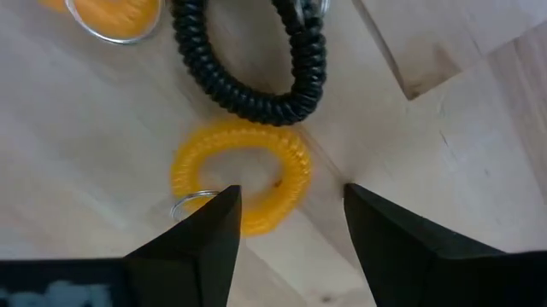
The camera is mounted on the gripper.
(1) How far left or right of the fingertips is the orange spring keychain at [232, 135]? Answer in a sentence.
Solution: The lateral move that lines the hand up with the orange spring keychain at [232, 135] is 0.024 meters to the left.
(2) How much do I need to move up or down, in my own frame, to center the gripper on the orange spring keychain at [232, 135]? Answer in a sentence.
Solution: Aligning the fingers with the orange spring keychain at [232, 135], as seen in the wrist camera, takes a vertical move of 0.027 meters up.
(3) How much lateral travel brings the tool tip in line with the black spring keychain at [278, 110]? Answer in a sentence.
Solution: The lateral shift required before the jaws line up with the black spring keychain at [278, 110] is 0.009 meters to the left.
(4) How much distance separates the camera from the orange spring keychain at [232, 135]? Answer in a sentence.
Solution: Measured from the camera, the orange spring keychain at [232, 135] is 0.099 meters away.
